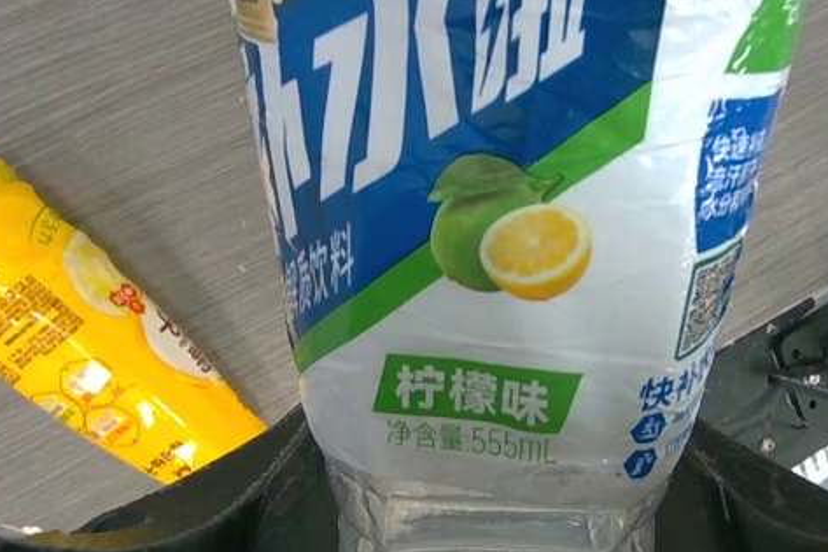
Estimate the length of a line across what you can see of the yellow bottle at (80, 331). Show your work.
Real size ≈ 6.2 cm
Opposite edges: (24, 394), (128, 279)
Apparent size = √((128 - 24)² + (394 - 279)²) = 155 px
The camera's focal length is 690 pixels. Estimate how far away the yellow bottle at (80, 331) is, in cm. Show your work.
Distance from the camera = focal length × real size / apparent size = 690 × 6.2 / 155 = 27.6 cm
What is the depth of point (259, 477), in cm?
9.0
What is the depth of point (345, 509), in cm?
9.8
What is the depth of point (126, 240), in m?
0.338
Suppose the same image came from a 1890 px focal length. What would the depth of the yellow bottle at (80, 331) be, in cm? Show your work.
Distance from the camera = focal length × real size / apparent size = 1890 × 6.2 / 155 = 75.6 cm
